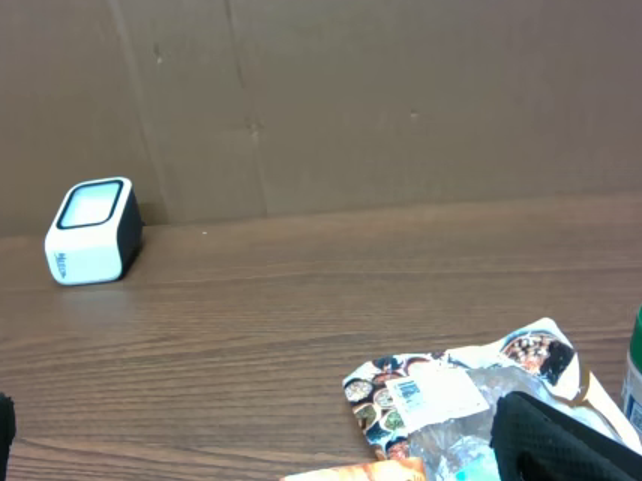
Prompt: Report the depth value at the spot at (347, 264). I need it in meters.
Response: 0.518 meters

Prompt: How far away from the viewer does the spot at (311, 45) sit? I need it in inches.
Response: 22.1 inches

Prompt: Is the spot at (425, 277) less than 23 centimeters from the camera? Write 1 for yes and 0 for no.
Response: 0

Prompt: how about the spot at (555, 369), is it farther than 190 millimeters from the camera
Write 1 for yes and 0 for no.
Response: 1

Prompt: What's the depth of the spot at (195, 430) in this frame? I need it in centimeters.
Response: 33.2 centimeters

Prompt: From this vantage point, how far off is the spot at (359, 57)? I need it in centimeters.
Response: 56.3 centimeters

